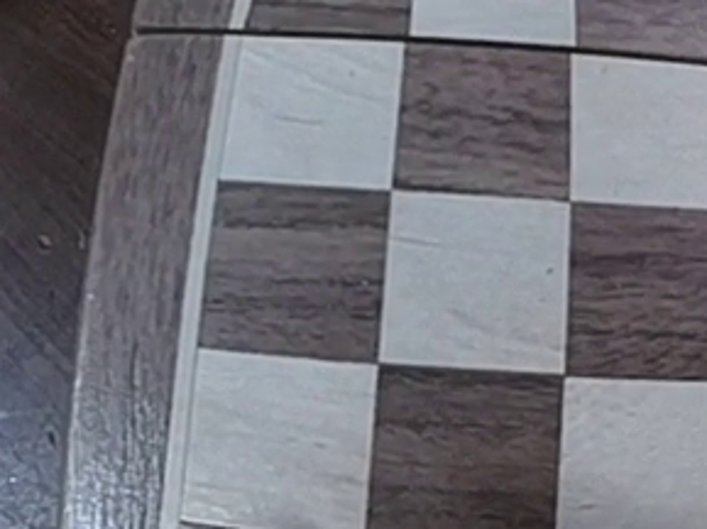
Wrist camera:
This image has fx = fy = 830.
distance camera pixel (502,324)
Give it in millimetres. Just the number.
135

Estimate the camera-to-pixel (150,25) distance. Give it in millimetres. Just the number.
154

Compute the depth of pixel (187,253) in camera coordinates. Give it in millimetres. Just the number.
143

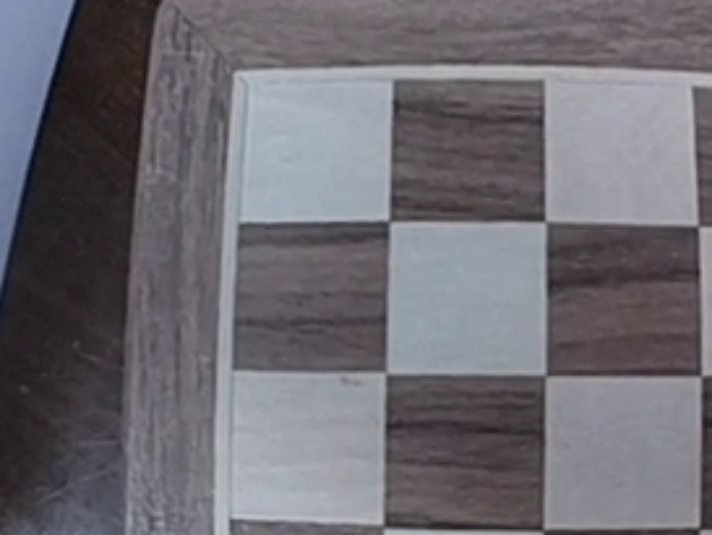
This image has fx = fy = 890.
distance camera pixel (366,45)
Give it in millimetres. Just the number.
181

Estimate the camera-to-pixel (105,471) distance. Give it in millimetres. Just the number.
201

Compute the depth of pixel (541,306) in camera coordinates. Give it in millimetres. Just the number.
167

